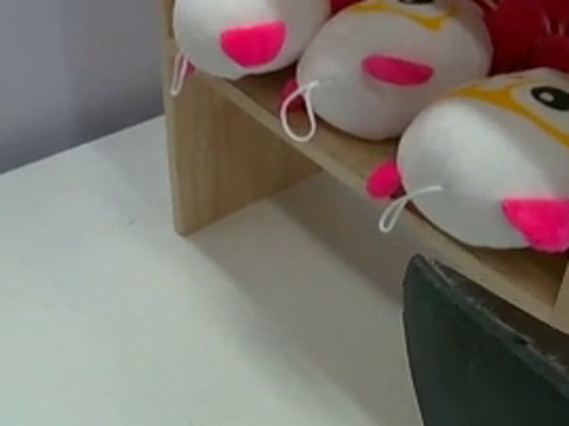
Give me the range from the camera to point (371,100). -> 50.0 centimetres
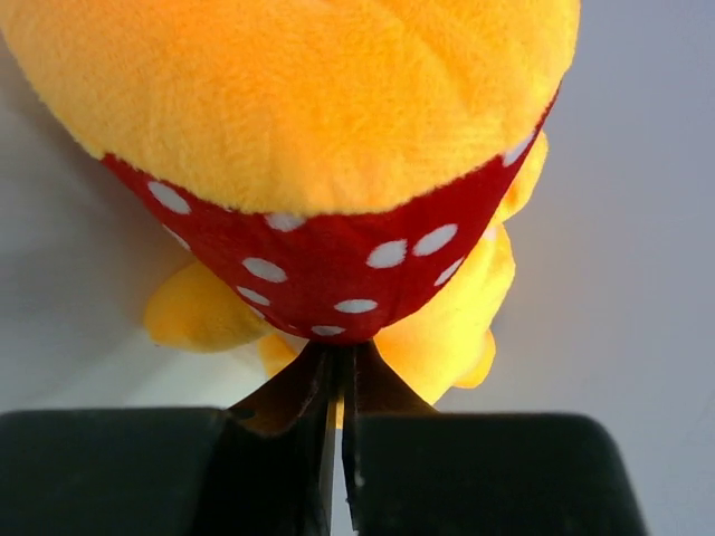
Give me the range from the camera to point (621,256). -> 18.4 centimetres
